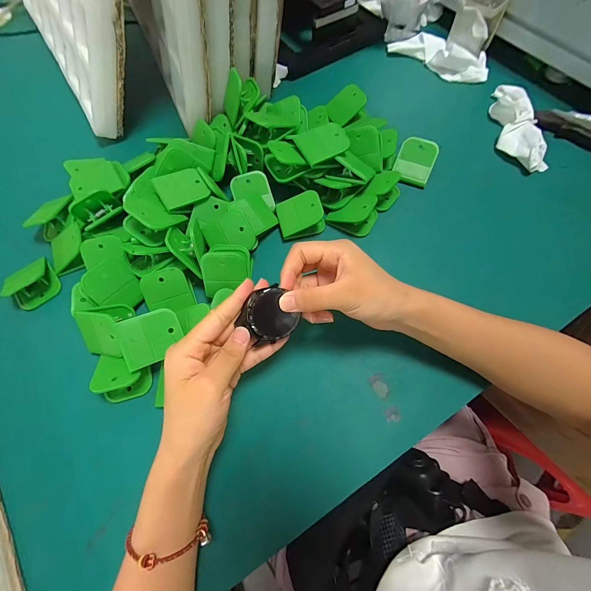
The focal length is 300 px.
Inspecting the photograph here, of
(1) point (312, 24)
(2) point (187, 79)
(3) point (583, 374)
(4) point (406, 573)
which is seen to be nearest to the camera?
(3) point (583, 374)

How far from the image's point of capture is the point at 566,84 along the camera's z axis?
0.435 meters

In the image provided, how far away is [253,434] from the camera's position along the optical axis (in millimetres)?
274

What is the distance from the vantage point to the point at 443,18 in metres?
0.523

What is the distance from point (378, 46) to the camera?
1.673 ft

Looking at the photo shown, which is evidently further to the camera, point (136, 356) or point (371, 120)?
point (371, 120)

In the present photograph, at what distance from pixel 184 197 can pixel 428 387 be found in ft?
1.078

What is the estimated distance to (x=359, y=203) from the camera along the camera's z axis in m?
0.360

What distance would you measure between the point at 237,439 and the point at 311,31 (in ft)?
1.907

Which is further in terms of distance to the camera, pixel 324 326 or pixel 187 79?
pixel 187 79

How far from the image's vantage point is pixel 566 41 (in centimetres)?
40.9

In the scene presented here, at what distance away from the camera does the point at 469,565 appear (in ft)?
0.887

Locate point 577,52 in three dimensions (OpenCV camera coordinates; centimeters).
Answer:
(37.8, -32.6, 40.6)

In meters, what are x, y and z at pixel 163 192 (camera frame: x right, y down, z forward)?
(-0.146, -0.114, 0.335)

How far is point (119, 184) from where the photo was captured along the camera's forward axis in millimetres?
367

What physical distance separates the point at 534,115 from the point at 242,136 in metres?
0.400

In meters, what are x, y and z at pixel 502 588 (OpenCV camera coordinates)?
(0.165, 0.233, 0.241)

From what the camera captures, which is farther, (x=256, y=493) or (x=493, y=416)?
(x=493, y=416)

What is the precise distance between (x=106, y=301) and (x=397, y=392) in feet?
1.016

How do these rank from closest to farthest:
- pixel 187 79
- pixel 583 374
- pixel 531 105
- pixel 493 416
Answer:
pixel 583 374 → pixel 187 79 → pixel 531 105 → pixel 493 416

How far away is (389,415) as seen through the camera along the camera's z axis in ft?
0.960

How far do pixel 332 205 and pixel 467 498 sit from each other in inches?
16.29
